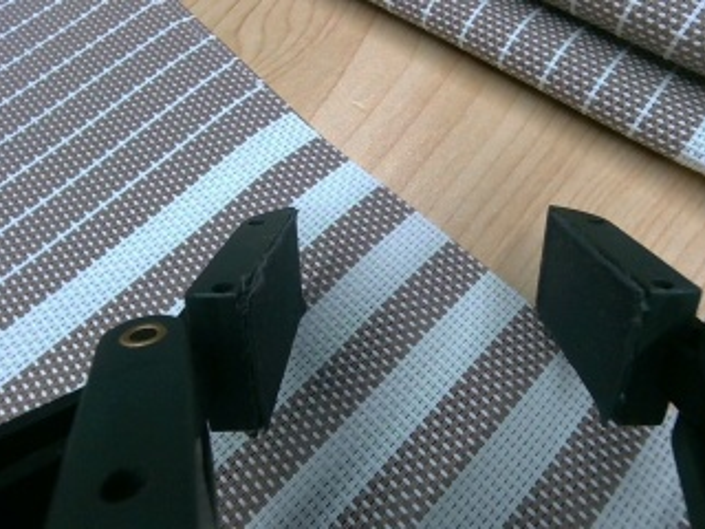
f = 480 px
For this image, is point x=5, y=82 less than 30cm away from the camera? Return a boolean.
True

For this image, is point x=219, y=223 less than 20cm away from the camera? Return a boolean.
True

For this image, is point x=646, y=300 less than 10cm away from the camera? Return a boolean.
True

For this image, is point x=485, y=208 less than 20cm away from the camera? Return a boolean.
True

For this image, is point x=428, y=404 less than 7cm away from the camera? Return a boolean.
False

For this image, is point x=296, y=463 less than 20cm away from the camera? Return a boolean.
True

